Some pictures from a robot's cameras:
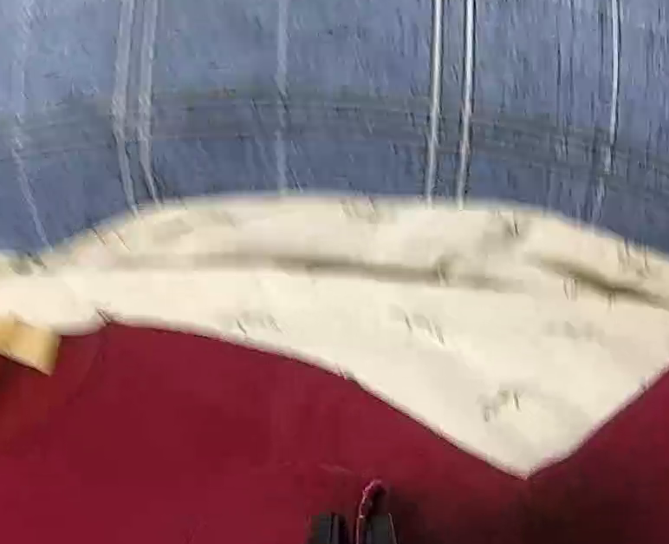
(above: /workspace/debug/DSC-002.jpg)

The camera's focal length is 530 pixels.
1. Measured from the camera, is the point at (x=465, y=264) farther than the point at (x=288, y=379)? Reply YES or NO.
YES.
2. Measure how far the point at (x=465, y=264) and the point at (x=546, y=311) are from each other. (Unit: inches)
Approximately 1.8in.
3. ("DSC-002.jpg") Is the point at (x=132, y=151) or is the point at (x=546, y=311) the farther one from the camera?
The point at (x=132, y=151).
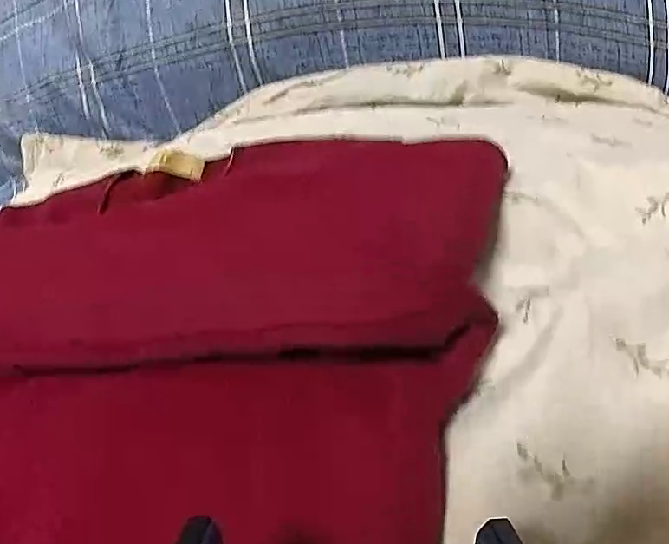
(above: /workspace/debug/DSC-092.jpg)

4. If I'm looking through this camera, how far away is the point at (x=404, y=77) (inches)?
Approximately 14.8in.
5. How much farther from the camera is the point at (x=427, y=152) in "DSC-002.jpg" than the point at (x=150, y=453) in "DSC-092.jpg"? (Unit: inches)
2.8in.
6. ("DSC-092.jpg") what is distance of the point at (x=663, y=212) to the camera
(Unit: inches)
Approximately 8.8in.
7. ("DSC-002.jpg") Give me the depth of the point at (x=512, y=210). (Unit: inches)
Approximately 9.9in.
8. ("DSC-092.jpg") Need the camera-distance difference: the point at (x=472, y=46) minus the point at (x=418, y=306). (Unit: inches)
Approximately 7.3in.
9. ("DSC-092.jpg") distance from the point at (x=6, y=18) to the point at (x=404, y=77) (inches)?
Approximately 15.6in.
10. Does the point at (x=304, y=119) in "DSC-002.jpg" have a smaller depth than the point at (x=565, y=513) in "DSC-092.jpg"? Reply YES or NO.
NO.
